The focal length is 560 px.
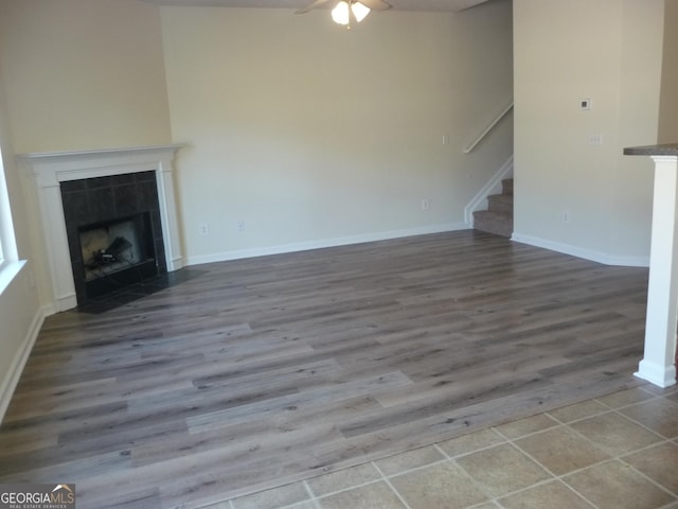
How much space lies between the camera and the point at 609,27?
4.80m

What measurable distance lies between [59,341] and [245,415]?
6.10 ft

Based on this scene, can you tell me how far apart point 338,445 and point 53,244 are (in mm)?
3199

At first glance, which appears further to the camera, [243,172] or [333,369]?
[243,172]

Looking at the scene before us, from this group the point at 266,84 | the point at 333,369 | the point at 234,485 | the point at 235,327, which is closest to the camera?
the point at 234,485

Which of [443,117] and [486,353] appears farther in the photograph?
[443,117]

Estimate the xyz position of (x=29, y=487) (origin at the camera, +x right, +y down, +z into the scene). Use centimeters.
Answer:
(-124, 93, 226)

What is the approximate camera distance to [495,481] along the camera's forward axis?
2188 mm

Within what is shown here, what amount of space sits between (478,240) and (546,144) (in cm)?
133

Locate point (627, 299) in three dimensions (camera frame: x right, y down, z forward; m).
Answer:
(2.15, 0.33, 4.19)

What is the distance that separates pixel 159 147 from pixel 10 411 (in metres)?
3.06

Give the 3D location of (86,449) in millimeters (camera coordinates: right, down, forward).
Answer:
(-1138, 875, 2537)

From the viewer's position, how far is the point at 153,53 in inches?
210

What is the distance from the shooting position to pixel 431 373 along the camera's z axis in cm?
314

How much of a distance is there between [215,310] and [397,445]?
7.76 feet

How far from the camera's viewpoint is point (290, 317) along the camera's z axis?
4180mm

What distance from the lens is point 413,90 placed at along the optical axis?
6.58 m

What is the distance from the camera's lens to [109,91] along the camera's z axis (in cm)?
493

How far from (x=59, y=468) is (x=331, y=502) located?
3.92 feet

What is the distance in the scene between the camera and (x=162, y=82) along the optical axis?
547cm

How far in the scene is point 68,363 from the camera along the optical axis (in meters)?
3.52

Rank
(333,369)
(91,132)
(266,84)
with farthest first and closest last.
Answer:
(266,84), (91,132), (333,369)

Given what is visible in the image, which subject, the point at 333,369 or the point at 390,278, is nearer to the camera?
the point at 333,369
